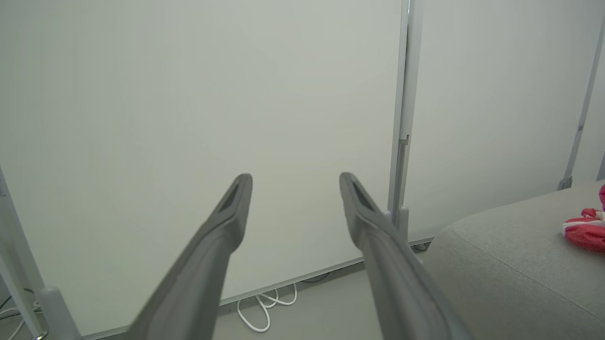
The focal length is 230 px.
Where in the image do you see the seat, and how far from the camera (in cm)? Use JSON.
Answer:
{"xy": [501, 255], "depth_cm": 42.1}

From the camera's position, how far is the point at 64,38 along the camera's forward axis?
41.4 cm

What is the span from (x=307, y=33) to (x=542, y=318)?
70.7 cm

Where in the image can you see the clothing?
[585,229]

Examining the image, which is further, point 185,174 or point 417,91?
point 417,91

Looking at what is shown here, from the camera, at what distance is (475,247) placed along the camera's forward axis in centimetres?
46.1

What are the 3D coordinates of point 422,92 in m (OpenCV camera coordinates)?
(0.383, -0.224, 0.733)

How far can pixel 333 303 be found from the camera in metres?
0.733

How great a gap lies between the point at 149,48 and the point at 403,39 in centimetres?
65.6

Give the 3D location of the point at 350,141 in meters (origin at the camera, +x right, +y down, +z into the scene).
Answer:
(0.142, -0.062, 0.688)

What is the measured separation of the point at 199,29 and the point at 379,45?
46.4 centimetres

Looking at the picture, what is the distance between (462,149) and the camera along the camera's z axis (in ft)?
2.823

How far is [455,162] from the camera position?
0.868 meters

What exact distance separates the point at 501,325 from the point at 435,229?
58.3 cm

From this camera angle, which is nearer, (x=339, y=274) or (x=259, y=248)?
(x=259, y=248)

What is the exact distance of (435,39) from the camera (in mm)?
696

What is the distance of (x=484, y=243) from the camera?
45.6cm

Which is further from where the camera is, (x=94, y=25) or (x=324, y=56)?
(x=324, y=56)

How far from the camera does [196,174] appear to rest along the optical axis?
0.560 m
